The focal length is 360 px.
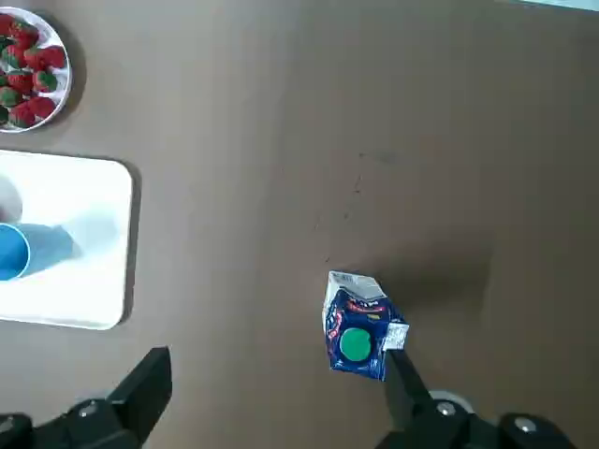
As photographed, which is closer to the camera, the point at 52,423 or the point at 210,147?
the point at 52,423

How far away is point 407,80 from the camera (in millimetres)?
550

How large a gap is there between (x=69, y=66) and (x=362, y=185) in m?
0.48

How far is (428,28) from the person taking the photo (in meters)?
0.55

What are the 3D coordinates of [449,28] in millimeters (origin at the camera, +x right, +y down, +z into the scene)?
(226, -300, 546)

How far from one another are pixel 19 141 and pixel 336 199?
0.50 metres

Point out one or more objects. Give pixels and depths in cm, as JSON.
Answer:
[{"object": "carton", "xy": [361, 328], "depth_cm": 38.1}]

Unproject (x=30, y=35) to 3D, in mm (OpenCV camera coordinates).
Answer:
(-395, -279, 527)

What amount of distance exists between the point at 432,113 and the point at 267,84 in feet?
0.84

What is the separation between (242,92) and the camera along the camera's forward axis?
0.55m

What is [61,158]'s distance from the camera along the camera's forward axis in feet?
1.80

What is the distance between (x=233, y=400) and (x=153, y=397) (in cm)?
50.9

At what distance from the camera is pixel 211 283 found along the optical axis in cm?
56.8

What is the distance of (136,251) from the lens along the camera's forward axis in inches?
22.30

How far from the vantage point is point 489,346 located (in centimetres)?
56.7

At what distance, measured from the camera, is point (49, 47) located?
1.744 ft

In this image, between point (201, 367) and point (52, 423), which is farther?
point (201, 367)
